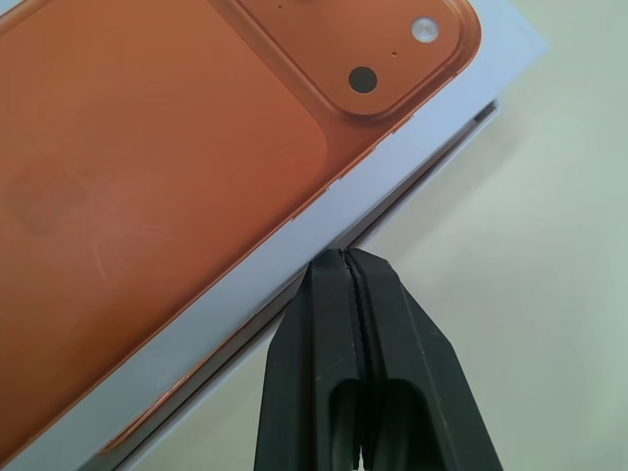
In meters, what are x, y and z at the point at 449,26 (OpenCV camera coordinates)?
(0.034, -0.051, 0.093)

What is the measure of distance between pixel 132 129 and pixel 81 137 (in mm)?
12

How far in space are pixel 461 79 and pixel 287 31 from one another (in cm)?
4.5

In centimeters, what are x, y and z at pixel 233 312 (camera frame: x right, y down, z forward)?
(-1.6, 1.7, 8.4)

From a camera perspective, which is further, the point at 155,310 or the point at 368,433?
the point at 155,310

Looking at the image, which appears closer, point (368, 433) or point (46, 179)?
point (368, 433)

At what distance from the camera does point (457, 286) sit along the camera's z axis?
0.133m

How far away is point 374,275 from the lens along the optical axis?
79 millimetres

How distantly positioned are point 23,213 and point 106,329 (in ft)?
0.111

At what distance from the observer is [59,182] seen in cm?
9.1

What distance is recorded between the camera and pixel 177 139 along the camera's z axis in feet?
0.308

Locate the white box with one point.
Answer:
[431, 166]

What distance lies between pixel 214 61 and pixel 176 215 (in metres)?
0.040

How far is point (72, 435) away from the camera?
7.7 cm

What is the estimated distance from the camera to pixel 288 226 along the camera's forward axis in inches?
3.47

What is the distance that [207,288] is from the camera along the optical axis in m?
0.087

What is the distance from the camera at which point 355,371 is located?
2.29 inches

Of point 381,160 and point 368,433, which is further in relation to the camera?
point 381,160
